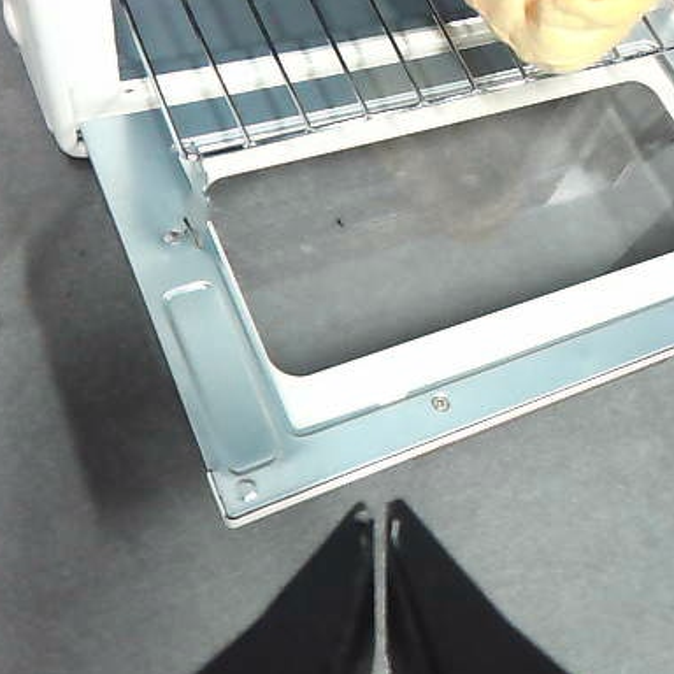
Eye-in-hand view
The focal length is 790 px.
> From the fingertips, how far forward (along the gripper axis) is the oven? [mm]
Approx. 240 millimetres.
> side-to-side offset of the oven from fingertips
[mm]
Something like 9 millimetres right.
